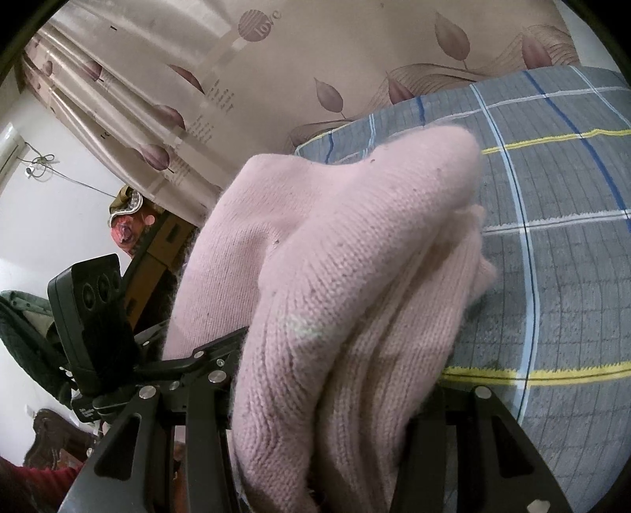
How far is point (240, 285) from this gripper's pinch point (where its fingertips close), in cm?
5.6

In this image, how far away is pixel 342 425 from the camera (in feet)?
0.215

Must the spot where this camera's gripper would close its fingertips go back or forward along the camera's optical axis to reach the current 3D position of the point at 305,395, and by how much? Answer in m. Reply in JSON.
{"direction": "back", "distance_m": 0.065}

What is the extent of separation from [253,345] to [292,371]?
14 mm

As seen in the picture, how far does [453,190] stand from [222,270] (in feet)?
0.441

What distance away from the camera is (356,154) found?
0.381 metres

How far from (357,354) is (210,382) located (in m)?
0.058

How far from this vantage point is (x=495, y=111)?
198 millimetres

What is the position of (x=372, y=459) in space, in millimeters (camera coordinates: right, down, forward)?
(20, 67, 65)

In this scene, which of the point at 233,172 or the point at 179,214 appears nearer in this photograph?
the point at 233,172

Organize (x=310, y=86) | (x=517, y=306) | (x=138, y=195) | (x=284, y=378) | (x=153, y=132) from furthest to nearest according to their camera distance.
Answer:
(x=138, y=195) > (x=153, y=132) > (x=310, y=86) > (x=517, y=306) > (x=284, y=378)

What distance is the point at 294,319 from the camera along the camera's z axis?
66 mm

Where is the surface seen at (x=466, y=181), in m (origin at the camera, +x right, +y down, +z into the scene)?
(0.055, -0.032, 0.072)

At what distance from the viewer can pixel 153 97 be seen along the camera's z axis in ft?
1.497

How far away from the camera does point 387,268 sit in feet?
0.226

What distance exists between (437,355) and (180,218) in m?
1.241

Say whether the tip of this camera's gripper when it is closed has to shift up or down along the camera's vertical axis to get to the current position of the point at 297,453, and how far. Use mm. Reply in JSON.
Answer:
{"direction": "down", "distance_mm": 21}

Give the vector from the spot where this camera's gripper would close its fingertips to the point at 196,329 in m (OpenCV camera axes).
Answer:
(-0.078, 0.003, 0.013)

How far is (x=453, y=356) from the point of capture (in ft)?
0.405

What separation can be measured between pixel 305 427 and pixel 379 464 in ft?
0.108

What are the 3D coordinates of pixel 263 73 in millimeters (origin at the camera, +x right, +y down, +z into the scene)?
(-109, -409, 384)

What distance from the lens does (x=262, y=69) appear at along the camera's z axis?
37.4 centimetres

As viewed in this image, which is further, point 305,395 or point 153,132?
point 153,132

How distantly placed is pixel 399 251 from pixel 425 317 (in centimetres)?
2.6

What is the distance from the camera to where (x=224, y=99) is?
1.496 feet

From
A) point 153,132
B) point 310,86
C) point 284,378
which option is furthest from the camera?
point 153,132
